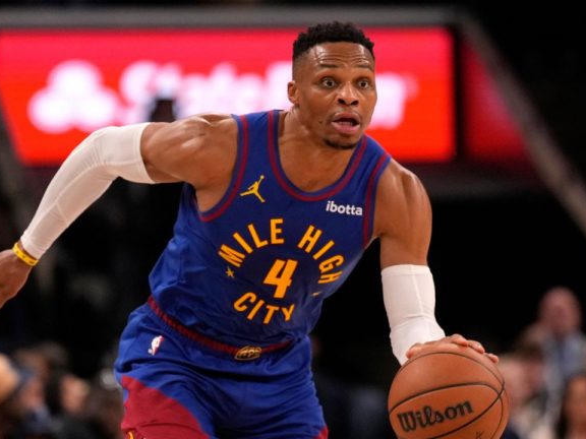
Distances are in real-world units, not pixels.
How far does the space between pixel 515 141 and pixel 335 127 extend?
18589mm

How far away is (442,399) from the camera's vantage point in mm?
9486

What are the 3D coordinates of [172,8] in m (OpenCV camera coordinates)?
(-1.16, -2.03, 28.06)

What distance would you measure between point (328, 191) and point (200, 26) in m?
17.6

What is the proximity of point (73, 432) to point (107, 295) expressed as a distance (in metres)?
8.80

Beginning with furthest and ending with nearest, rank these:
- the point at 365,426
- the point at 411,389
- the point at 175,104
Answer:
the point at 175,104 → the point at 365,426 → the point at 411,389

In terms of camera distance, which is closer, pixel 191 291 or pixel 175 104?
pixel 191 291

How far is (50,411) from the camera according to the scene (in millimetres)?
17606

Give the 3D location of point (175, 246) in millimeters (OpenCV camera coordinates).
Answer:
(-425, 98, 10554)

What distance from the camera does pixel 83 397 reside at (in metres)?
16.8

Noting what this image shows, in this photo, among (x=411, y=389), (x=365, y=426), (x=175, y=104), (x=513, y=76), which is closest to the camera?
(x=411, y=389)

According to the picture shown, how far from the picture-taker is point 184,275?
10.4 metres

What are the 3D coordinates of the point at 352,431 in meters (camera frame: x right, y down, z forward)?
(0.39, 1.40, 19.20)

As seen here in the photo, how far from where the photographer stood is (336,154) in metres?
10.2

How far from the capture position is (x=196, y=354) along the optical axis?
34.1 feet

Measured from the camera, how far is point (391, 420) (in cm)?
981

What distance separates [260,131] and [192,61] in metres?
17.5

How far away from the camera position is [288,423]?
411 inches

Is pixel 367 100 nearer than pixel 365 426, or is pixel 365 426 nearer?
pixel 367 100

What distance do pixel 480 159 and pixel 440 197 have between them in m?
1.21

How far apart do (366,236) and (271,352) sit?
2.14 ft

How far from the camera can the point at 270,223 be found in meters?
10.1

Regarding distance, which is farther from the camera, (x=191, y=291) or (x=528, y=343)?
(x=528, y=343)
